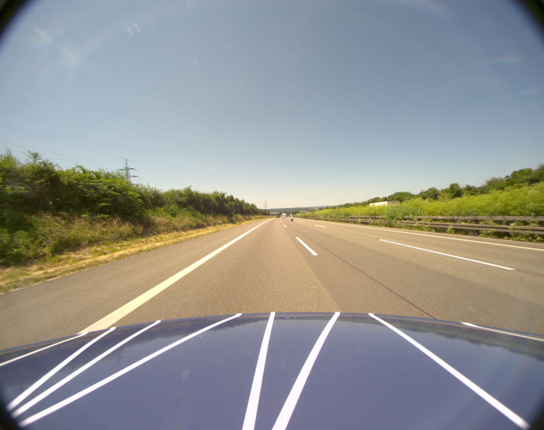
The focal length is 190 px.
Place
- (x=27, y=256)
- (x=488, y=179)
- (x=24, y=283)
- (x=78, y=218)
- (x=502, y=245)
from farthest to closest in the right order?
(x=488, y=179)
(x=78, y=218)
(x=502, y=245)
(x=27, y=256)
(x=24, y=283)

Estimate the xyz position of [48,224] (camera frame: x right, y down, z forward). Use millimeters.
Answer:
(-10456, 334, 8886)

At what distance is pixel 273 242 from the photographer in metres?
11.9

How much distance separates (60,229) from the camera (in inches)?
345

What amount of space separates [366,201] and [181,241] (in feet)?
266

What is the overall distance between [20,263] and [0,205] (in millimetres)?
4353

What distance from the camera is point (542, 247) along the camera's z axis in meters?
7.67

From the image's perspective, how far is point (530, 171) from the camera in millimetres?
26968

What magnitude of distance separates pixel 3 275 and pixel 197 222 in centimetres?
1762

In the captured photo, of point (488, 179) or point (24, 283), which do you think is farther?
point (488, 179)

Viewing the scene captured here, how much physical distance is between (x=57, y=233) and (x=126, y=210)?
654cm

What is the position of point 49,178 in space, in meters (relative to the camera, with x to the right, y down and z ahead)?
(-12.03, -2.08, 10.29)

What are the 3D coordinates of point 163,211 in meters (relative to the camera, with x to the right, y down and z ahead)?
(-12.18, -0.67, 21.20)

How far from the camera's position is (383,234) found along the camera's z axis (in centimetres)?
1454

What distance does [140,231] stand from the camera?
13297 mm

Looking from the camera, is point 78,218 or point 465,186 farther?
point 465,186

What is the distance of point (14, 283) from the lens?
552cm

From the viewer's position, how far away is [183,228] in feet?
64.9

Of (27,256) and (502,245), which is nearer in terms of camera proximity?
(27,256)

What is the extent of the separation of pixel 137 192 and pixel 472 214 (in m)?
26.0

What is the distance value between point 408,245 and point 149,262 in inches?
459

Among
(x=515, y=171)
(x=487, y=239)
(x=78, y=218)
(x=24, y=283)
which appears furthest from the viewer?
(x=515, y=171)

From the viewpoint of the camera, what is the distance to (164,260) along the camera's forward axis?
778 centimetres
